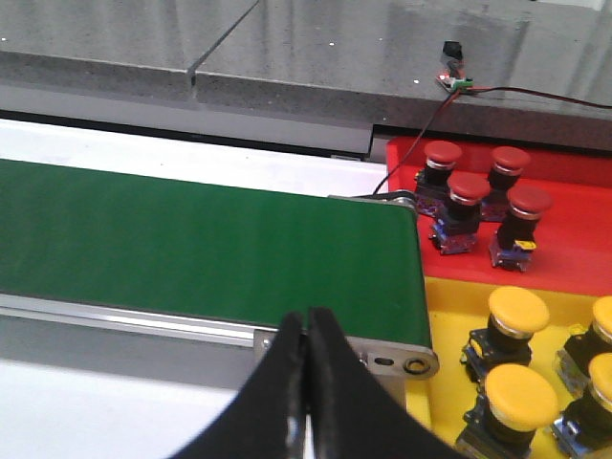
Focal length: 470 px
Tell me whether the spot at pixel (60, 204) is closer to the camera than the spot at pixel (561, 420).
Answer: No.
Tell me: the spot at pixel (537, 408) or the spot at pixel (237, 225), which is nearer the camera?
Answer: The spot at pixel (537, 408).
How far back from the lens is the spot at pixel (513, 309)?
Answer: Around 30.5 cm.
